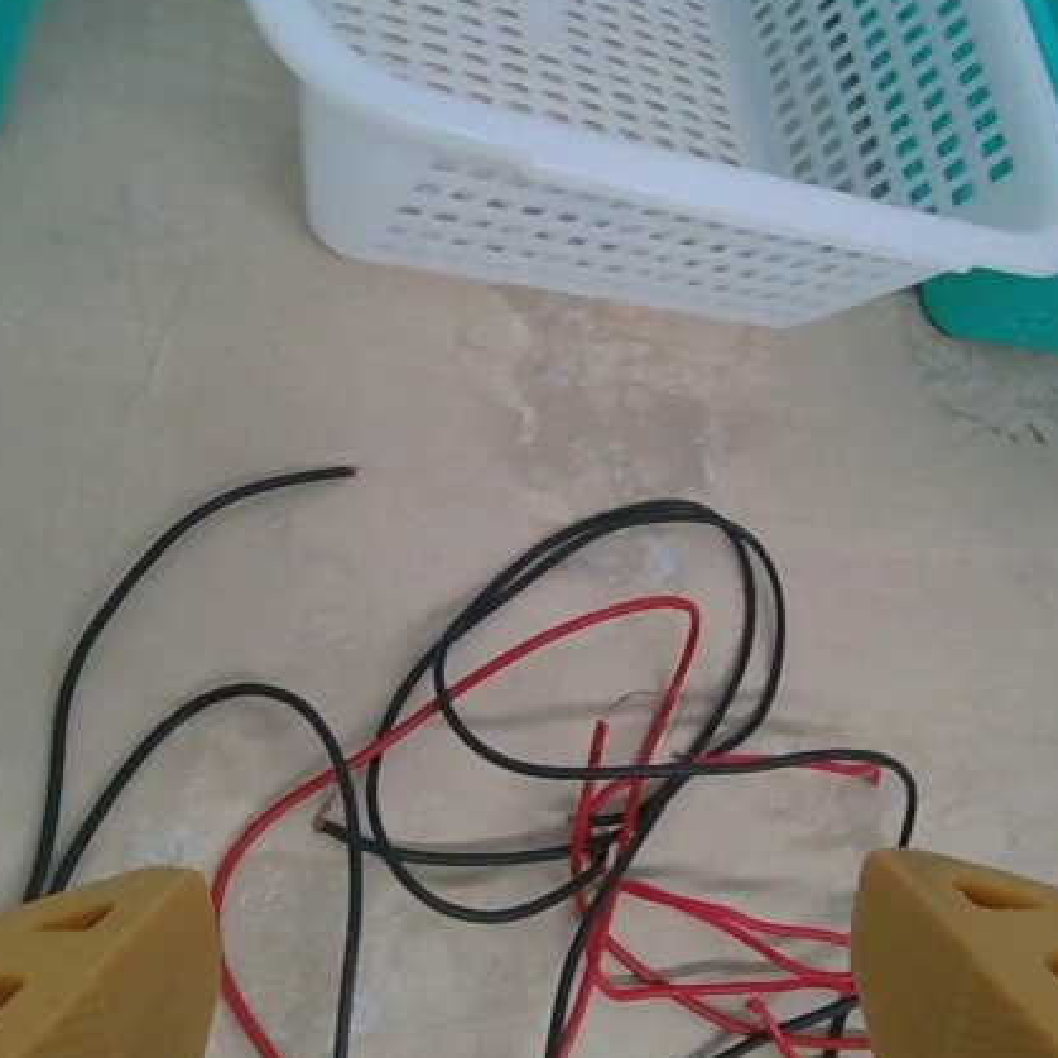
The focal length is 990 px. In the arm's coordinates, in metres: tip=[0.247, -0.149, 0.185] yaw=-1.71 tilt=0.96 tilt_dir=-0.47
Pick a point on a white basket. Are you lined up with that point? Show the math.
White basket: pixel (766, 132)
Where the gripper would land, going straight down: (226, 954)
Gap right in the picture ≈ 0.175 m
Gap up in the picture ≈ 0.319 m
Picture right, in the arm's axes = (cos(yaw), sin(yaw)) = (cos(-1.71), sin(-1.71)) = (-0.139, -0.990)
Picture up, in the arm's axes = (-sin(yaw), cos(yaw)) = (0.990, -0.139)
Move = gap right × picture right + gap up × picture up = 0.175 × (-0.139, -0.990) + 0.319 × (0.990, -0.139) = (0.291, -0.218) m
Goal = tip + move = (0.247, -0.149) + (0.291, -0.218) = (0.538, -0.367) m
Distance to move = √(0.291² + (-0.218)²) = 0.364 m
Lined up (within 0.02 m)? 0.364 ≥ 0.02, so no
